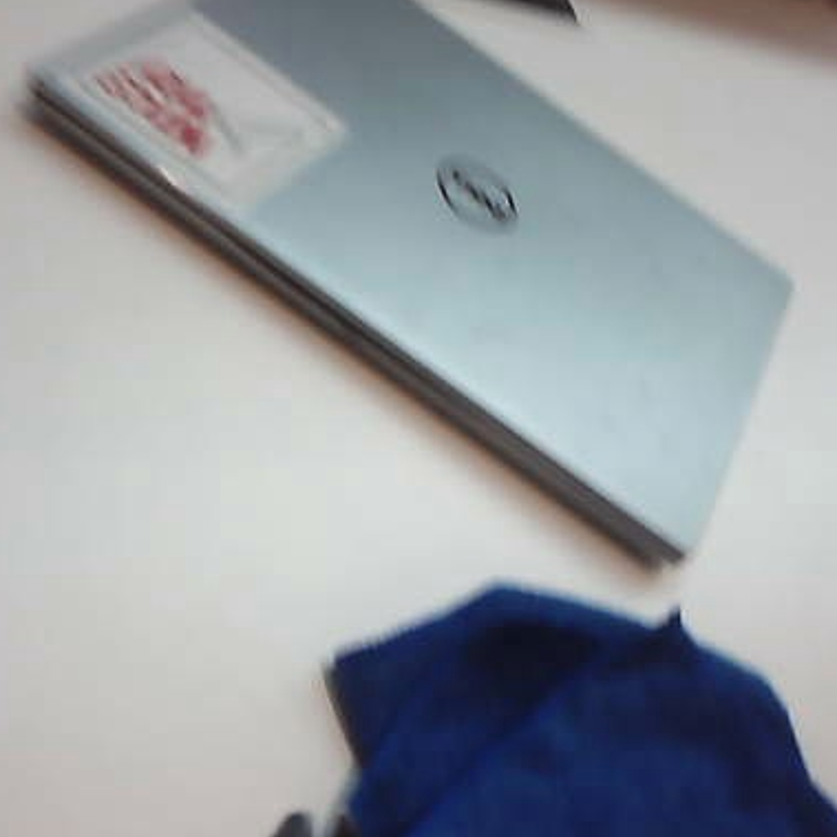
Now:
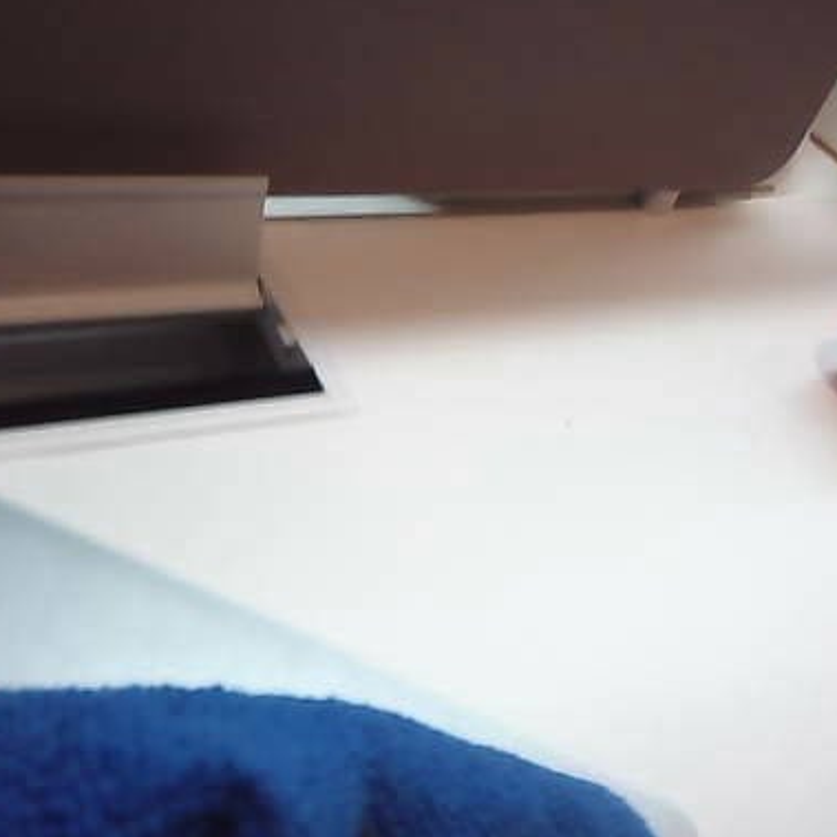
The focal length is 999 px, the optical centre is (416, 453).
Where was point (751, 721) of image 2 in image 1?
[829, 285]
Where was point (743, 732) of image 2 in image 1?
[823, 287]
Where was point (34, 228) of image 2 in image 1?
out of view
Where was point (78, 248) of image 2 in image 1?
out of view
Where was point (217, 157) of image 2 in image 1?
out of view
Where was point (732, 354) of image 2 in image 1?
out of view
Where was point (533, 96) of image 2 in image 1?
out of view
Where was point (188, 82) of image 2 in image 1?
out of view
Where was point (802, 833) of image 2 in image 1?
out of view
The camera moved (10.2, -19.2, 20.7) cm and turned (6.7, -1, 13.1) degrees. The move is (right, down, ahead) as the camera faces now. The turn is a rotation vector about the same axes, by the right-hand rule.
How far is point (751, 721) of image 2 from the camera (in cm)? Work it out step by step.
In image 1: (829, 285)
Lens distortion: small
With the camera's turn undone = (829, 285) rotated by (-6.7, 1, -13.1) degrees = (807, 312)
Shift in y = 312 − 721 = -409 px
Pixels from centre = 312 − 453 = -141 px
Depth = (focal length × move down − pixels from centre × move ahead) / shift = (999 × (-19.2) − (-141) × 20.7) / (-409) = (-19180.8 − (-2918.7)) / (-409) = -16262.1 / (-409) = 39.8 cm
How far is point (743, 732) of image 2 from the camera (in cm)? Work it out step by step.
In image 1: (823, 287)
Lens distortion: small
With the camera's turn undone = (823, 287) rotated by (-6.7, 1, -13.1) degrees = (801, 315)
Shift in y = 315 − 732 = -417 px
Pixels from centre = 315 − 453 = -138 px
Depth = (focal length × move down − pixels from centre × move ahead) / shift = (999 × (-19.2) − (-138) × 20.7) / (-417) = (-19180.8 − (-2856.6)) / (-417) = -16324.2 / (-417) = 39.1 cm
